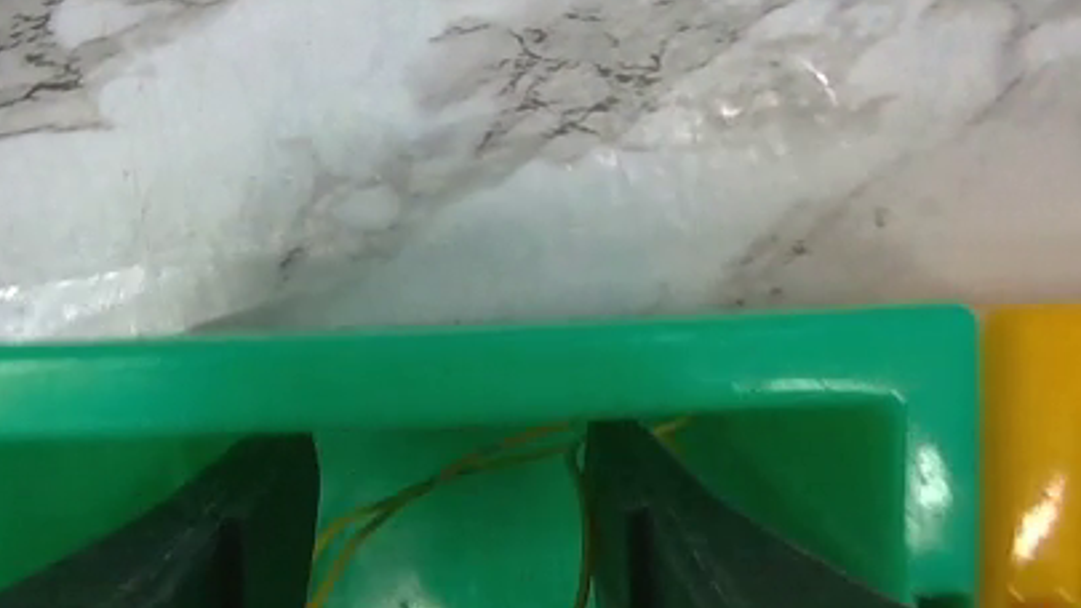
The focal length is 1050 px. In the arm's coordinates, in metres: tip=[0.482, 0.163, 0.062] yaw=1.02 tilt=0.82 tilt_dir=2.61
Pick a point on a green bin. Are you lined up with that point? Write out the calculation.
Green bin: pixel (431, 364)
Going straight down, the gripper lands at: (462, 406)
Gap right in the image ≈ 0.001 m
Gap up in the image ≈ 0.016 m
Image right, in the arm's axes = (cos(yaw), sin(yaw)) = (cos(1.02), sin(1.02)) = (0.523, 0.852)
Image up, in the arm's axes = (-sin(yaw), cos(yaw)) = (-0.852, 0.523)
Move = gap right × image right + gap up × image up = 0.001 × (0.523, 0.852) + 0.016 × (-0.852, 0.523) = (-0.013, 0.009) m
Target = tip + move = (0.482, 0.163) + (-0.013, 0.009) = (0.469, 0.172) m
Length of the move = √((-0.013)² + 0.009²) = 0.016 m
Lined up (within 0.02 m)? 0.016 < 0.02, so yes
